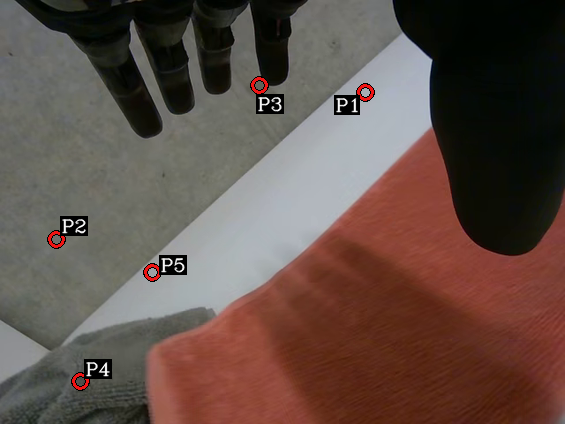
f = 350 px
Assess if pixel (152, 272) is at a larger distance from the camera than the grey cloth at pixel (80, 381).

yes

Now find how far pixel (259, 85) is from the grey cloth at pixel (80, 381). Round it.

The real-world distance between the grey cloth at pixel (80, 381) and pixel (259, 85) is approximately 55 cm.

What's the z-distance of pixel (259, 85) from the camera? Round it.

The distance from the camera to pixel (259, 85) is 65 cm.

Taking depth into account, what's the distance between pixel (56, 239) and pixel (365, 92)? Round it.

The direct distance between pixel (56, 239) and pixel (365, 92) works out to 58 cm.

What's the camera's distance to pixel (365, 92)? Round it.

The camera depth at pixel (365, 92) is 57 cm.

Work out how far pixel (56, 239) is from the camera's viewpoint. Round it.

The camera is separated from pixel (56, 239) by 59 cm.

